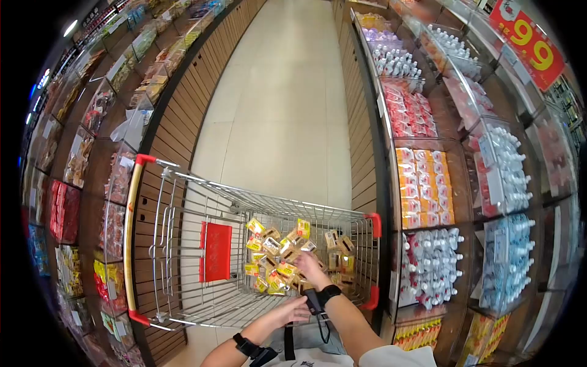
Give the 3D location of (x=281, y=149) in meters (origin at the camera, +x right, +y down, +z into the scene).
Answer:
(-0.200, -0.228, 1.462)

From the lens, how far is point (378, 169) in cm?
76.4

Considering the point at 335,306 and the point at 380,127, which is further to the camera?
the point at 380,127

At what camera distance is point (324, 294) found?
405 mm

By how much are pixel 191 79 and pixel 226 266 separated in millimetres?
1376

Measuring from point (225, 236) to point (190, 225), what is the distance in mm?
798

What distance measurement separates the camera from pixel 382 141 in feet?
2.490

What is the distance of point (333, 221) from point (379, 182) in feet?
0.881

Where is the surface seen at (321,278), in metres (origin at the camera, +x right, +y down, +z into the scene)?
(0.040, 0.270, 0.458)

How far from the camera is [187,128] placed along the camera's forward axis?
3.975 feet

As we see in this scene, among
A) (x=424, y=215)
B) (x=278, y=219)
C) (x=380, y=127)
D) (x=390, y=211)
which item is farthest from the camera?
(x=278, y=219)

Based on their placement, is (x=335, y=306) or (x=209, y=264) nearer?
(x=335, y=306)

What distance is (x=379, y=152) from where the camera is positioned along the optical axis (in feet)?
2.541

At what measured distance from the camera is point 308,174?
1401 mm

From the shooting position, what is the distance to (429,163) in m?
0.598

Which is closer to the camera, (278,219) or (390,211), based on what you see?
(390,211)

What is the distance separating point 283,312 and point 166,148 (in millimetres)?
1176

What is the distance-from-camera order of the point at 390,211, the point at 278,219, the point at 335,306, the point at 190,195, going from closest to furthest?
the point at 335,306 → the point at 390,211 → the point at 278,219 → the point at 190,195

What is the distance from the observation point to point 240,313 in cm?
49.1

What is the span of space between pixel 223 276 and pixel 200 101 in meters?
1.394

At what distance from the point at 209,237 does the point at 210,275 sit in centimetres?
13.9

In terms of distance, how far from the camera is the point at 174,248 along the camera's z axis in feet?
3.419

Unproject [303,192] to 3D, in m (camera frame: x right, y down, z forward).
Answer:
(-0.024, 0.098, 1.339)
